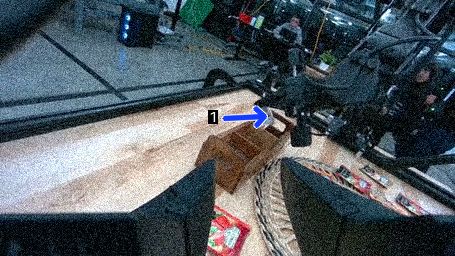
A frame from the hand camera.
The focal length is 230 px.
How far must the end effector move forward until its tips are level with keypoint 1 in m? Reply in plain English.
Keypoint 1 lies ahead of the gripper tips, along the gripper axis, by 0.376 m.
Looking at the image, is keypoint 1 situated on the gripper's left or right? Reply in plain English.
Keypoint 1 lies to the gripper's right.
